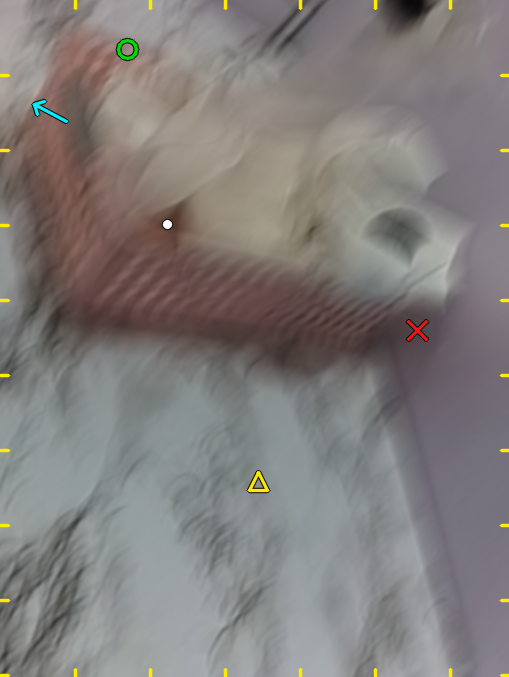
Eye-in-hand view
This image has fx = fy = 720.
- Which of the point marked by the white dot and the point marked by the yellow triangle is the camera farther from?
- The point marked by the white dot.
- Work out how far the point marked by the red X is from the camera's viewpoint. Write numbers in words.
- Sixty-three centimetres.
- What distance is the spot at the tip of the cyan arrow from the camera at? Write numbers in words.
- Fifty-two centimetres.
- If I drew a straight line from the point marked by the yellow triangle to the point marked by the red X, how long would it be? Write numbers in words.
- Twenty-four centimetres.
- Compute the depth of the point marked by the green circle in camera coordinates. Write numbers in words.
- Fifty-one centimetres.
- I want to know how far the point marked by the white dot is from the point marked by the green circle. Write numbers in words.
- Fourteen centimetres.
